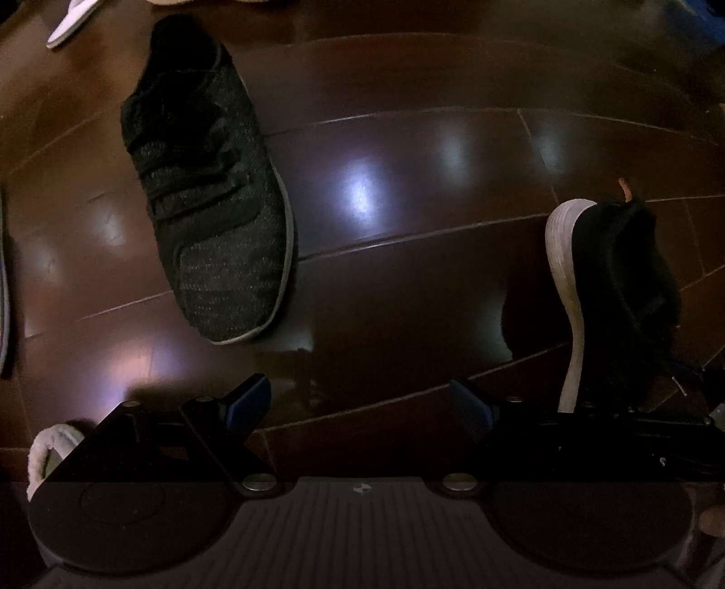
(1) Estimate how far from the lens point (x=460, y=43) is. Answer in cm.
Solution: about 27.9 centimeters
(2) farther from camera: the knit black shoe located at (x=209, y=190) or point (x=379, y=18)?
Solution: point (x=379, y=18)
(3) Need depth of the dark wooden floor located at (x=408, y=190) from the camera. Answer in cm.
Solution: about 25.9 centimeters
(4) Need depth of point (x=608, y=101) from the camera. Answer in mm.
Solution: about 292 millimeters
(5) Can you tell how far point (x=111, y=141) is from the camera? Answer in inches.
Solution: about 9.6 inches
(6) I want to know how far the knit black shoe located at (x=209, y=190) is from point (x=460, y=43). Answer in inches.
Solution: about 12.2 inches
